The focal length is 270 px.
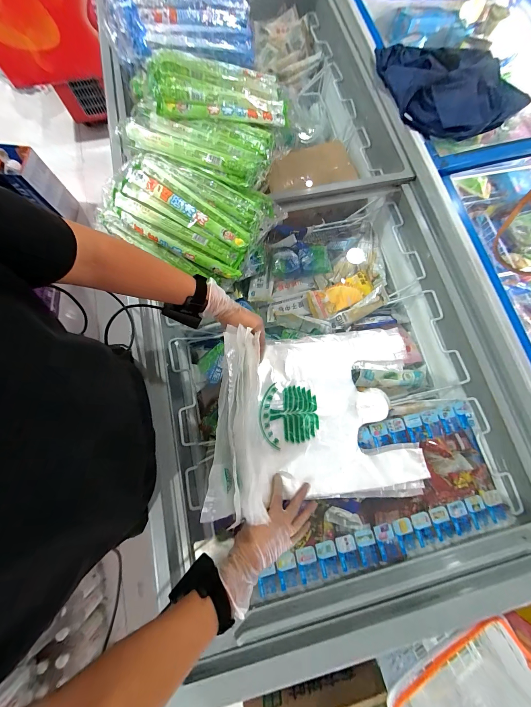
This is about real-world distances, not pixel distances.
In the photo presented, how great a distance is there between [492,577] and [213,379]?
65.3 cm

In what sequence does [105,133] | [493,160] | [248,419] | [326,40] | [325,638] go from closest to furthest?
[248,419], [325,638], [493,160], [326,40], [105,133]

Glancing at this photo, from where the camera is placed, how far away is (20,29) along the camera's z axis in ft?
3.35

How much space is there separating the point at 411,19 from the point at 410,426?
1513 millimetres

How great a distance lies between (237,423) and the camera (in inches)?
16.46

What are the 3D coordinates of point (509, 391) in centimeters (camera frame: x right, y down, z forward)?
(54.3, 8.2, 60.0)

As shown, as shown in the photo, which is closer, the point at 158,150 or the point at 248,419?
the point at 248,419

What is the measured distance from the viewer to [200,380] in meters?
0.72

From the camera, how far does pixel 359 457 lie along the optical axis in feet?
1.75

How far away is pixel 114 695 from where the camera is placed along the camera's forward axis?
270 mm

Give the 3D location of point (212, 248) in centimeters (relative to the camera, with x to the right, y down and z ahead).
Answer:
(-10.7, -21.4, 52.5)

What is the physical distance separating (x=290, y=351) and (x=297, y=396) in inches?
3.77

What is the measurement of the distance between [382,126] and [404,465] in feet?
3.02

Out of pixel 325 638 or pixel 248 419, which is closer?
pixel 248 419

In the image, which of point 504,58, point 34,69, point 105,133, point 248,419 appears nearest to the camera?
point 248,419

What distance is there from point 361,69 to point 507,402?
1.02 metres

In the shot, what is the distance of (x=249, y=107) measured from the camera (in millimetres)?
549

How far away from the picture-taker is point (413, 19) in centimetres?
94.8

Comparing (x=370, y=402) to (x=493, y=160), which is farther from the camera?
(x=493, y=160)

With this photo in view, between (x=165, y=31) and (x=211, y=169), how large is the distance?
0.35 m

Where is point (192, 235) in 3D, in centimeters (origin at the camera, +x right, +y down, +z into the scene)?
(-14.6, -24.0, 52.4)

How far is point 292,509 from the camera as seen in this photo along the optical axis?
0.49 m

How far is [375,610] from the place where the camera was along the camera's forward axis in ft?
1.62
